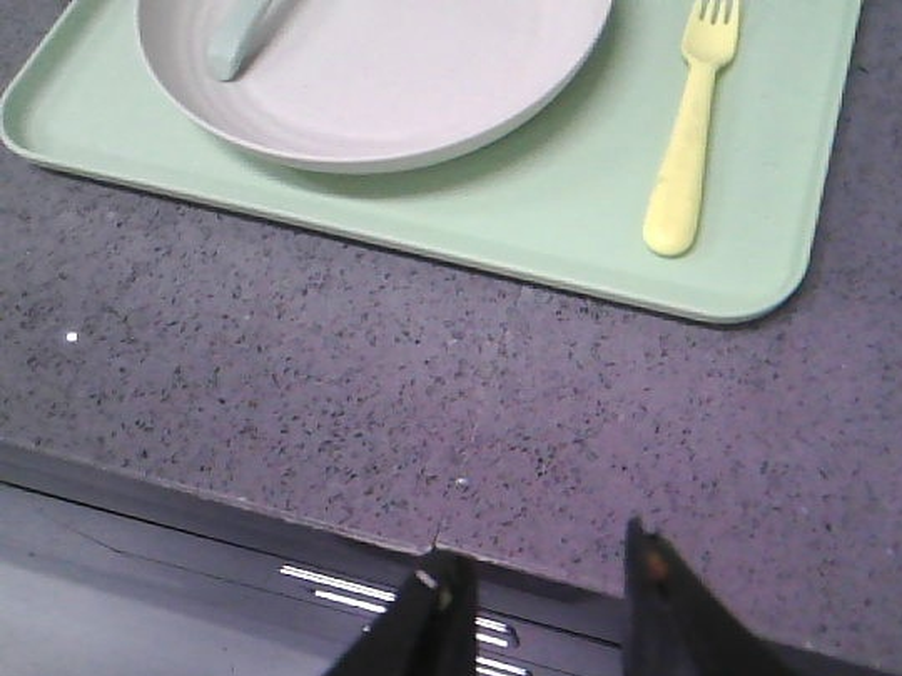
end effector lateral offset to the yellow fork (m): 0.081 to the right
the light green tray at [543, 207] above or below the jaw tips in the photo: above
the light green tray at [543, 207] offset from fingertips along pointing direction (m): 0.269
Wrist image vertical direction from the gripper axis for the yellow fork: up
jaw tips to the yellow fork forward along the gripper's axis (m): 0.331
